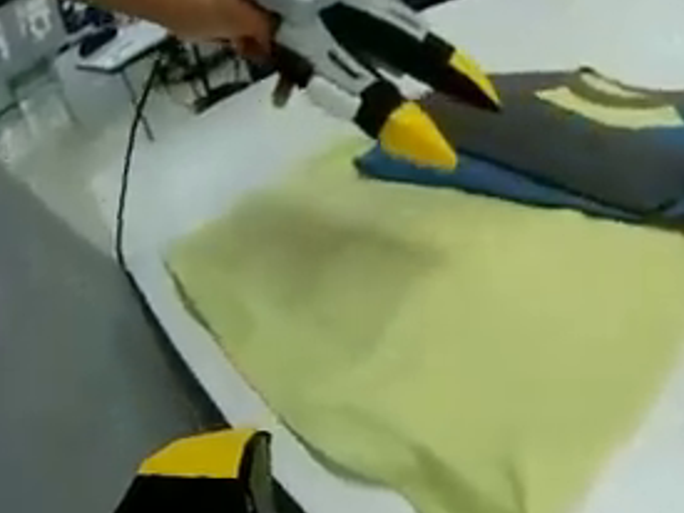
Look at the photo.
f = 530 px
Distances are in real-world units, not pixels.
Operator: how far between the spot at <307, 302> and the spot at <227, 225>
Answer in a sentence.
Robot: The distance separating the spot at <307, 302> and the spot at <227, 225> is roughly 0.146m.
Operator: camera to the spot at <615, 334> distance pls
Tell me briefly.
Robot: The spot at <615, 334> sits 0.233m from the camera.
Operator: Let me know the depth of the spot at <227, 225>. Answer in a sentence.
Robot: The range from the camera to the spot at <227, 225> is 0.443m.
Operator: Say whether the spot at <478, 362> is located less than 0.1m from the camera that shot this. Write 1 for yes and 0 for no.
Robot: 0
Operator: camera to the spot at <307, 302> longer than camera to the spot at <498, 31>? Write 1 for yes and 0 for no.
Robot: 0
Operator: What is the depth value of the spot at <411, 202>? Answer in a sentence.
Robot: The camera sees the spot at <411, 202> at a depth of 0.384m.
